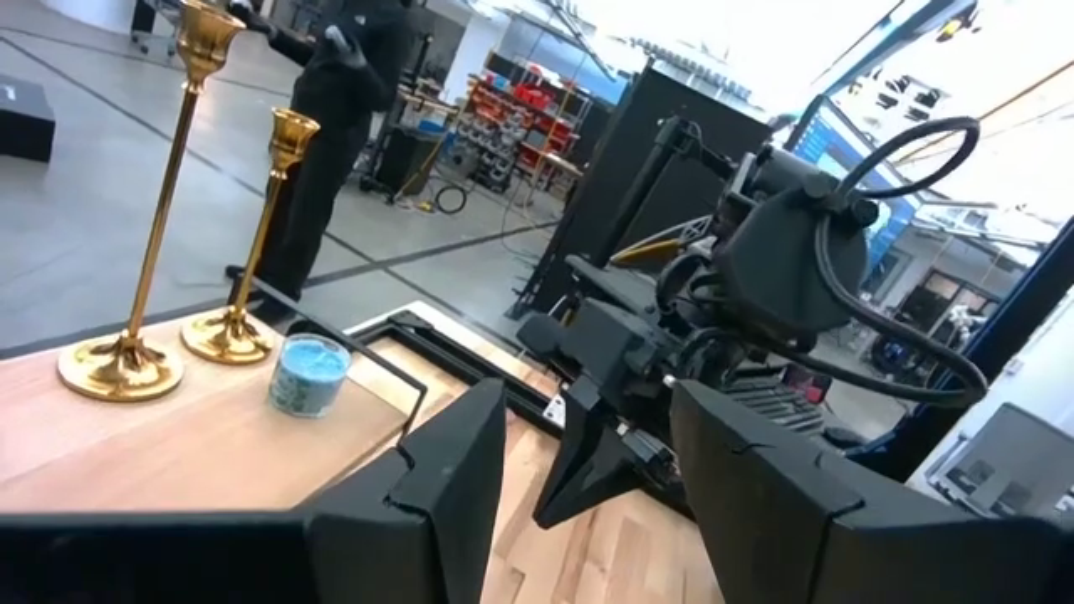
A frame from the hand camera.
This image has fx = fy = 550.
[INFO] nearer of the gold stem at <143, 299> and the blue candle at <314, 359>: The gold stem
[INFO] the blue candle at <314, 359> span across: 4.7 centimetres
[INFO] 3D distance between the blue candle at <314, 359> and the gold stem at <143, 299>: 11.8 centimetres
